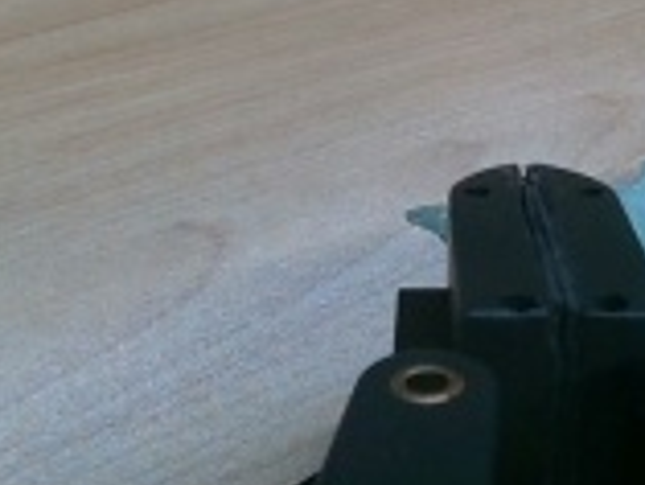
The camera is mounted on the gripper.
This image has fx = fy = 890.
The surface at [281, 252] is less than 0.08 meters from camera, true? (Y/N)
N

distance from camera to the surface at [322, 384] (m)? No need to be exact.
0.14 meters

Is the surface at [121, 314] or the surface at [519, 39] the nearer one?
the surface at [121, 314]

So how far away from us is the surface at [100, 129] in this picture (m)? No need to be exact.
0.16 meters

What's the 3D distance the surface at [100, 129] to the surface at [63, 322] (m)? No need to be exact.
0.04 meters

